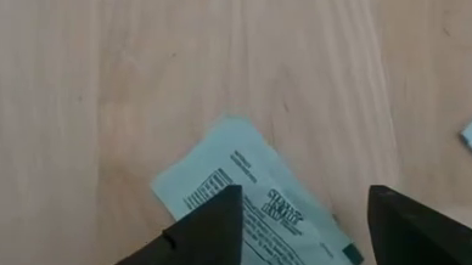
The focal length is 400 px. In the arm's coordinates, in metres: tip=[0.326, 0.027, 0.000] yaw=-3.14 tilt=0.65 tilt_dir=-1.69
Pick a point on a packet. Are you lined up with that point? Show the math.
Packet: at (264, 221)
Spot straight below the gripper: (296, 205)
Error right in the picture ≈ -0.010 m
Error up in the picture ≈ -0.005 m
Picture right, in the arm's axes = (cos(yaw), sin(yaw)) = (cos(-3.14), sin(-3.14)) = (-1.000, -0.002)
Picture up, in the arm's axes = (-sin(yaw), cos(yaw)) = (0.002, -1.000)
Move = error right × picture right + error up × picture up = -0.010 × (-1.000, -0.002) + (-0.005) × (0.002, -1.000) = (0.010, 0.005) m
Goal = tip + move = (0.326, 0.027) + (0.010, 0.005) = (0.336, 0.032) m
Distance to move = √(0.010² + 0.005²) = 0.011 m
Lined up (within 0.02 m)? 0.011 < 0.02, so yes
